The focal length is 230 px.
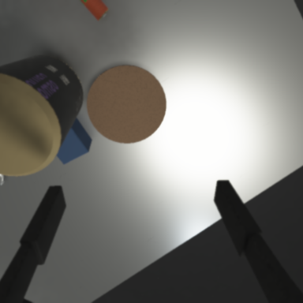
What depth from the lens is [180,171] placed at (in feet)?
1.010

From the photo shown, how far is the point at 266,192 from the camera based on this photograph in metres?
1.383

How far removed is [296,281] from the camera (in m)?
1.861

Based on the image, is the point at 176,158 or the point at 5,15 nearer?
the point at 5,15

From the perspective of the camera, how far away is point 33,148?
15.2cm

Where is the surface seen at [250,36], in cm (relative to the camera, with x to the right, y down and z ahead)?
(10.0, -11.7, 23.8)

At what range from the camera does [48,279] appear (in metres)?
0.386

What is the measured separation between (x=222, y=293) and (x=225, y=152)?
77.16 inches

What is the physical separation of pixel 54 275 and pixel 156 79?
364mm

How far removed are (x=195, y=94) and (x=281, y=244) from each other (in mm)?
1749

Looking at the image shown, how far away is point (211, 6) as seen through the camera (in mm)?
221

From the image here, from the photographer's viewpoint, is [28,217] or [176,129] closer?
[176,129]

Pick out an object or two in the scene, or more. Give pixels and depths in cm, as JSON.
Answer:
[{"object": "coaster", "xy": [126, 104], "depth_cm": 25.2}, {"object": "cube", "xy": [74, 144], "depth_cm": 23.7}, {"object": "can", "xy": [13, 114], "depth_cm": 14.0}]

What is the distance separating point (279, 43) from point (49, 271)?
45.6 cm

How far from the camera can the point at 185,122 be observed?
0.275 m

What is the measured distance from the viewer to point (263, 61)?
9.92 inches

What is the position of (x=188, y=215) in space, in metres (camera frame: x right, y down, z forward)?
(0.056, 0.095, 0.347)

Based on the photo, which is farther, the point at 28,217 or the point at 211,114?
the point at 28,217
